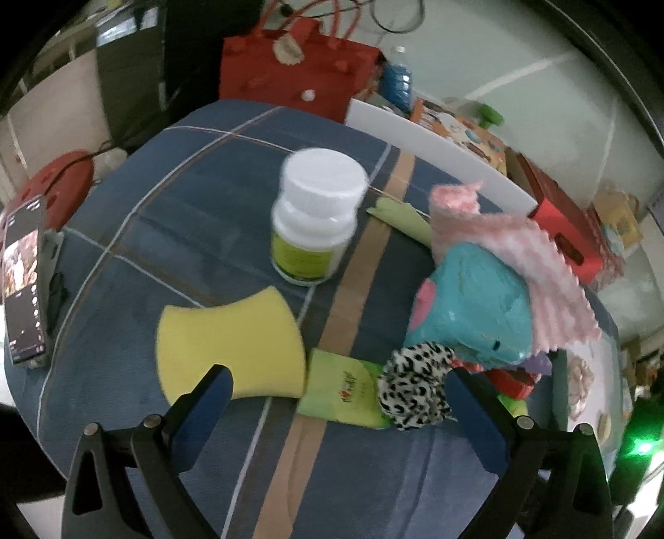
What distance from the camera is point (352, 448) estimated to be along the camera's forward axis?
166 millimetres

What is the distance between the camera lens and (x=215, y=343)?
0.488 ft

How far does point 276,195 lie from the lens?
0.254 meters

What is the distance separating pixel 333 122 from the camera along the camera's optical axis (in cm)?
36.8

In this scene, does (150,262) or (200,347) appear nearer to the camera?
(200,347)

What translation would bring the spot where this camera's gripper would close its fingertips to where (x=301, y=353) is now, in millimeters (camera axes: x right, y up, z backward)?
(-22, -6, -33)

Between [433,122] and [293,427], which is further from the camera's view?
[433,122]

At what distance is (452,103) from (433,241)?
2.003 ft

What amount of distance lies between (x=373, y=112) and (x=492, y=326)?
416 millimetres

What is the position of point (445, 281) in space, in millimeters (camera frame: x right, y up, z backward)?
(73, 7, -160)

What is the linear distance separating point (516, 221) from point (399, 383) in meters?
0.136

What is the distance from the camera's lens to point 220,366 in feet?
0.314

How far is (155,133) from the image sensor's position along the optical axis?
39.1cm

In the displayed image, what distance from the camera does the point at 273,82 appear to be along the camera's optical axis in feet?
1.209

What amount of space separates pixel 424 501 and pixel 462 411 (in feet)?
0.485

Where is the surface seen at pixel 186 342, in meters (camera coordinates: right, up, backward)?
(-0.097, -0.033, -0.143)

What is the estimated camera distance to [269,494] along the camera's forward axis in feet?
0.446

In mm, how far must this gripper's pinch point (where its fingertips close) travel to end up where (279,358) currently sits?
45

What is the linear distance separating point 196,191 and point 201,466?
0.259 meters

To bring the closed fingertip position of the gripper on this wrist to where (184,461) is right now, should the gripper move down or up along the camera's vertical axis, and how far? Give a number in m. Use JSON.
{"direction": "down", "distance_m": 0.020}

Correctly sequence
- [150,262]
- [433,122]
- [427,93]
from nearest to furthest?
[150,262]
[433,122]
[427,93]

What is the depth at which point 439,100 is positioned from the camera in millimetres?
528

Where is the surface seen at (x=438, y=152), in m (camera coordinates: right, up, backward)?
(0.186, 0.253, -0.389)

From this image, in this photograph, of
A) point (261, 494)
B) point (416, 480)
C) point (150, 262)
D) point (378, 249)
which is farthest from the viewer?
point (378, 249)

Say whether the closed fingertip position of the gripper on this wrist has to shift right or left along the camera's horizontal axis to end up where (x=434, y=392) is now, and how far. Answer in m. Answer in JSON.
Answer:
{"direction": "right", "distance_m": 0.061}

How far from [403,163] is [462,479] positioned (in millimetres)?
412

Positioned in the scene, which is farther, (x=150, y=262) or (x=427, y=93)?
(x=427, y=93)
